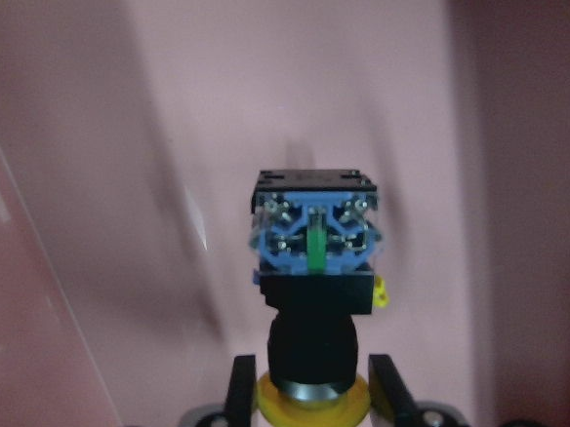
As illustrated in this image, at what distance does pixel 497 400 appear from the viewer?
185 millimetres

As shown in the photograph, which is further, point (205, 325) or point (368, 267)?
point (205, 325)

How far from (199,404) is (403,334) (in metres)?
0.086

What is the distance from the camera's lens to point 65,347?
6.75 inches

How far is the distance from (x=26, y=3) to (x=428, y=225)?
0.478 feet

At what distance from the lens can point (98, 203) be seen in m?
0.154

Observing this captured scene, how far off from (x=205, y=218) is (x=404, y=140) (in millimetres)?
72

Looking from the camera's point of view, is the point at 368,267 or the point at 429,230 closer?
the point at 368,267

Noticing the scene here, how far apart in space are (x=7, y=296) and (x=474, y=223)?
0.169 meters

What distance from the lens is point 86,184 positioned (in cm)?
15.2

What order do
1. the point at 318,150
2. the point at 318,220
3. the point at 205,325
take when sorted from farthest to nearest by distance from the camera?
the point at 205,325
the point at 318,150
the point at 318,220

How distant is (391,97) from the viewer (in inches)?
5.69

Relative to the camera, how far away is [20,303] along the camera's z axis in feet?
0.536

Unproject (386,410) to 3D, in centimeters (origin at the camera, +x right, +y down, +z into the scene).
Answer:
(2.9, 5.6, 12.9)

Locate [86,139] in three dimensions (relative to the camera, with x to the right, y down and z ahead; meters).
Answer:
(-0.065, -0.024, 0.147)

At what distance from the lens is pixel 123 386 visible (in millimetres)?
177

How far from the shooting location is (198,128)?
0.147m

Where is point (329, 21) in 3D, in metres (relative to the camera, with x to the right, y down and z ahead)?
(0.013, -0.058, 0.138)

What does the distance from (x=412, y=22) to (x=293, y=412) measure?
124 mm

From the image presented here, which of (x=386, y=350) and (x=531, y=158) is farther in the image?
(x=386, y=350)

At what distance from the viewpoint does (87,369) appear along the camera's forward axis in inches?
6.89

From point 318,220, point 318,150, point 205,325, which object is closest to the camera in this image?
point 318,220

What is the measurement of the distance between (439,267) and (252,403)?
0.082 m
